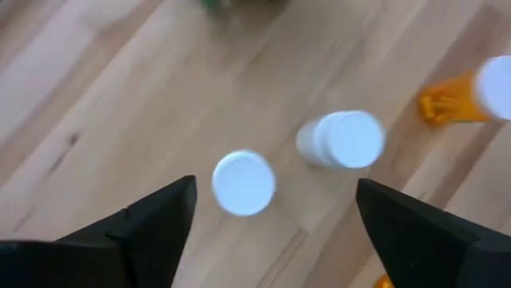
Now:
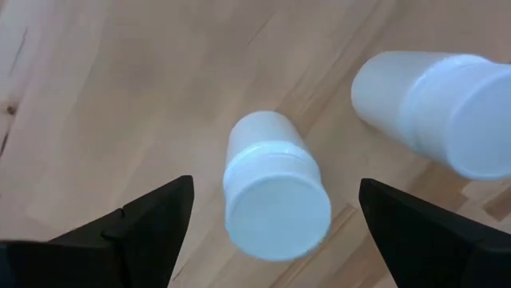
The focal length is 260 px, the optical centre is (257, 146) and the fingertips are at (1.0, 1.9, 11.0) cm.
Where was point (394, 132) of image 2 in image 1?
[318, 161]
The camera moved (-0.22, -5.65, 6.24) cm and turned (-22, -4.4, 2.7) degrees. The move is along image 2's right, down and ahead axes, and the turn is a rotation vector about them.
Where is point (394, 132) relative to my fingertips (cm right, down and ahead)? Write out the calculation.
Same point in image 1: (318, 161)
Lens distortion: small
With the camera's turn undone = (318, 161) rotated by (22, 4.4, -2.7) degrees = (342, 53)
Disparity in y = 53 - 132 = -79 px
Pixels from centre = 53 - 146 = -93 px
Depth = (focal length × move down - pixels from centre × move ahead) / disparity = (260 × (-5.65) - (-93) × 6.24) / (-79) = (-1469 - (-580.32)) / (-79) = -888.68 / (-79) = 11.2 cm
Right of the camera = (x - centre x) × depth / focal length = (394 - 257) × 11.2 / 260 = 5.9 cm
Down from the camera = (y - centre y) × depth / focal length = (132 - 146) × 11.2 / 260 = -0.6 cm
From the fingertips = (right, down, depth) - fingertips = (5.9, -0.6, 11.2) - (1.0, 1.9, 11.0) = (4.9, -2.5, 0.2) cm
Would closing now pinch that exact spot? no
